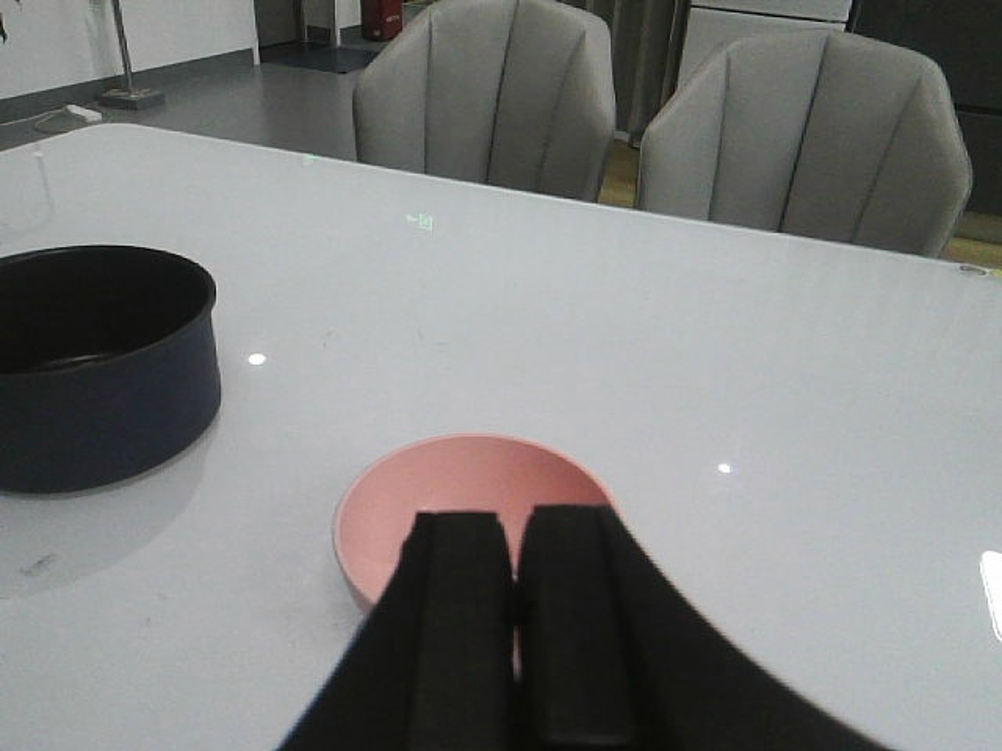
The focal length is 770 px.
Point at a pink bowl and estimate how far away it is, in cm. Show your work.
Location: (503, 476)
Endpoints: (334, 544), (578, 465)
Size in the image = √((578 - 334)² + (544 - 465)²) = 256 px
Real size ≈ 13.6 cm
Depth = focal length · real size / size in the image = 770 · 13.6 / 256 = 40.9 cm
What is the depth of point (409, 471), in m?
0.412
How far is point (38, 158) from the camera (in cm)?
95.3
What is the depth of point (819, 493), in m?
0.488
